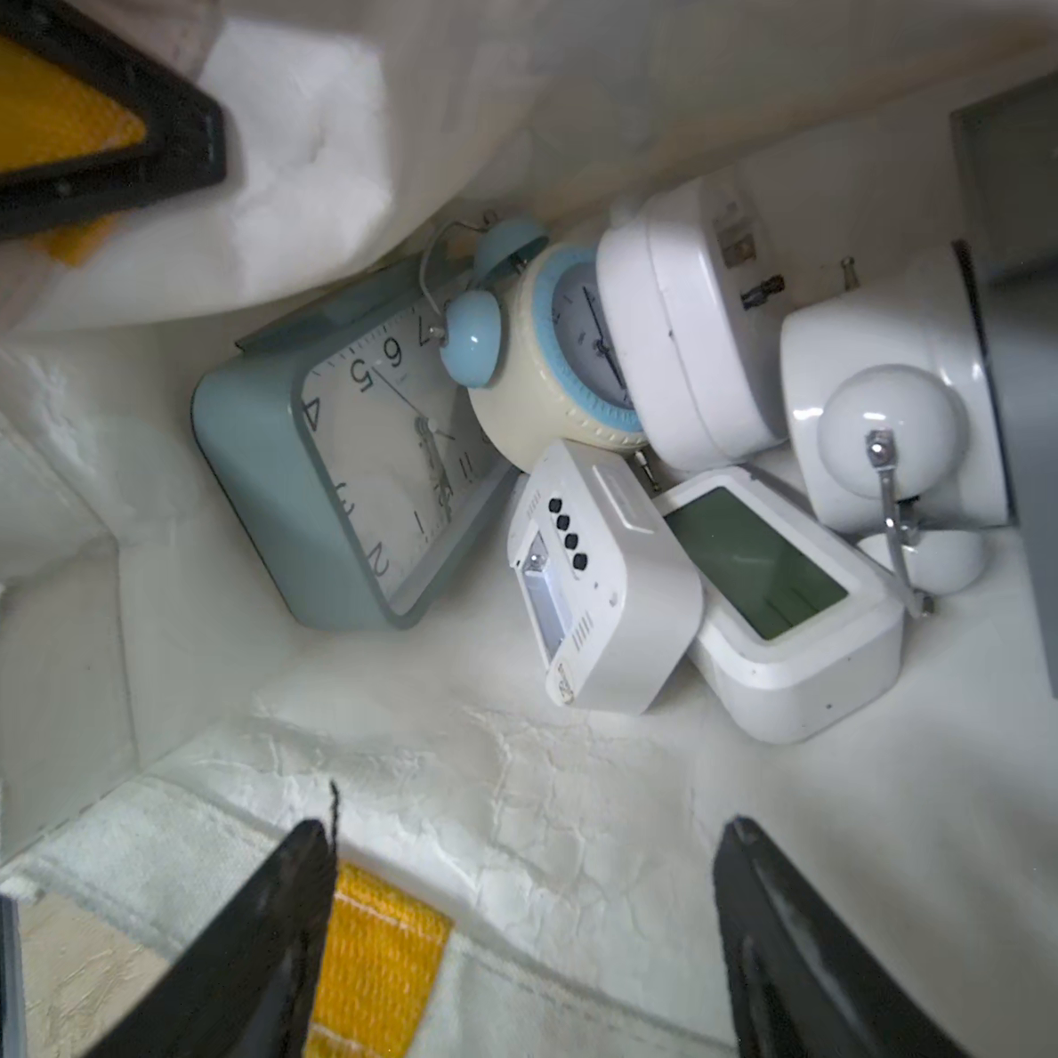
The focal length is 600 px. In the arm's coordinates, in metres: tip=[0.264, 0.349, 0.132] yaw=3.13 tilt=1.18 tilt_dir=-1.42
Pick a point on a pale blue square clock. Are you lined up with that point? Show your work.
Pale blue square clock: pixel (366, 477)
Where the gripper would land if it went straight down: (635, 928)
Offset right in the image ≈ -0.060 m
Offset up in the image ≈ 0.109 m
Image right, in the arm's axes = (cos(yaw), sin(yaw)) = (cos(3.13), sin(3.13)) = (-1.000, 0.012)
Image up, in the arm's axes = (-sin(yaw), cos(yaw)) = (-0.012, -1.000)
Move = offset right × image right + offset up × image up = -0.060 × (-1.000, 0.012) + 0.109 × (-0.012, -1.000) = (0.059, -0.110) m
Goal = tip + move = (0.264, 0.349) + (0.059, -0.110) = (0.323, 0.239) m
Length of the move = √(0.059² + (-0.110)²) = 0.125 m
Lined up (within 0.02 m)? 0.125 ≥ 0.02, so no
